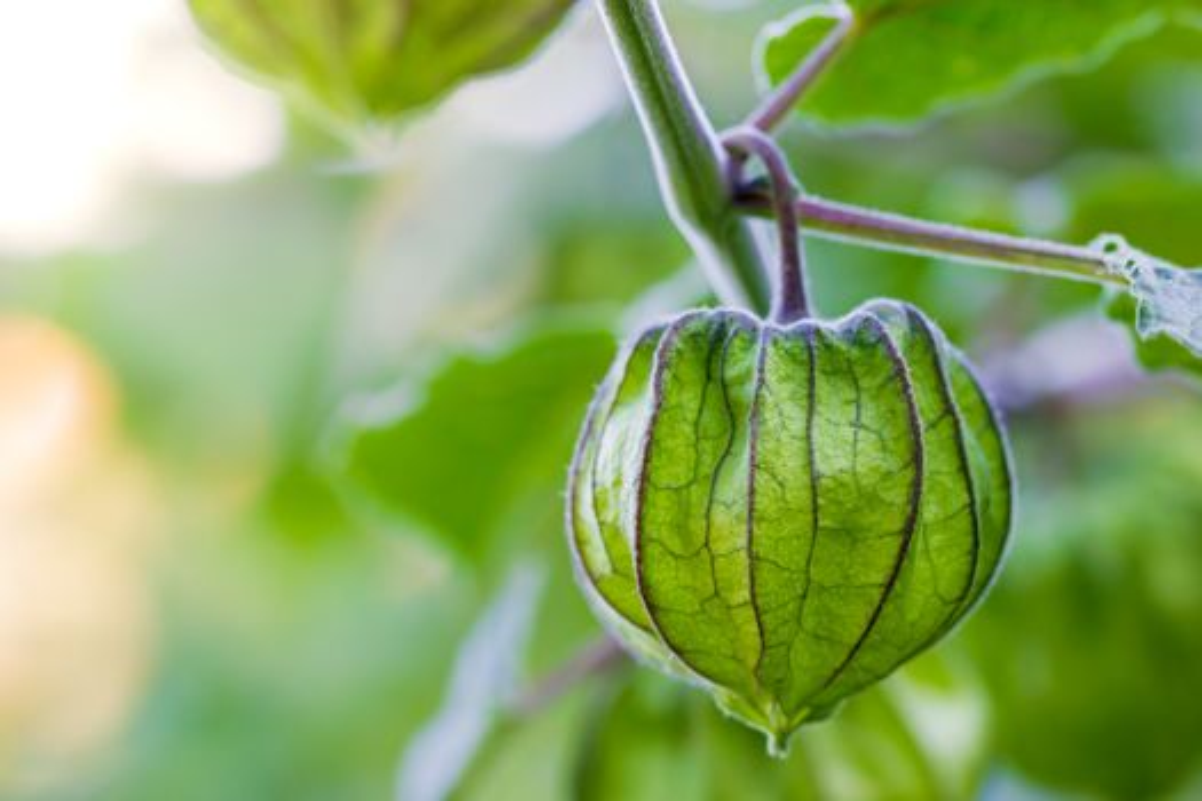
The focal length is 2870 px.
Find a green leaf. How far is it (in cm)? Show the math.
Location: (479, 438)
Endpoints: (367, 509), (614, 349)
Apparent span = √((614 − 367)² + (509 − 349)²) = 294 px
Actual span ≈ 3.5 cm
Distance = focal length × actual span / apparent span = 2870 × 3.5 / 294 = 34.2 cm
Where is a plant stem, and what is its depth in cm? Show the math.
Location: (939, 239)
Endpoints: (738, 202), (1123, 280)
Apparent span = √((1123 − 738)² + (280 − 202)²) = 393 px
Actual span ≈ 3.0 cm
Distance = focal length × actual span / apparent span = 2870 × 3.0 / 393 = 21.9 cm
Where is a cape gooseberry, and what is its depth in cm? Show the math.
Location: (788, 502)
Endpoints: (578, 566), (1003, 442)
Apparent span = √((1003 − 578)² + (566 − 442)²) = 443 px
Actual span ≈ 3.3 cm
Distance = focal length × actual span / apparent span = 2870 × 3.3 / 443 = 21.4 cm
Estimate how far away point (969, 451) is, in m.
0.22
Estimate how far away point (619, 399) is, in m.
0.22
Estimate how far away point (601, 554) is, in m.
0.22
